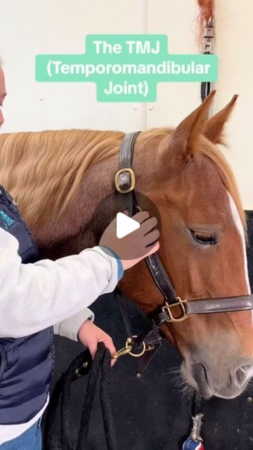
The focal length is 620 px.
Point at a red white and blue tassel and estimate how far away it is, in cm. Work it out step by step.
Pixel: (195, 435)
Endpoints: (192, 449), (199, 413)
Size in pixels = √((199 − 192)² + (449 − 413)²) = 37 px
Actual size ≈ 8.0 cm
Distance = focal length × actual size ÷ size in pixels = 620 × 8.0 ÷ 37 = 134.1 cm
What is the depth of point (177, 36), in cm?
129.4
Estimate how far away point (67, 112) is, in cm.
134.2
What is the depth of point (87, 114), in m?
1.339
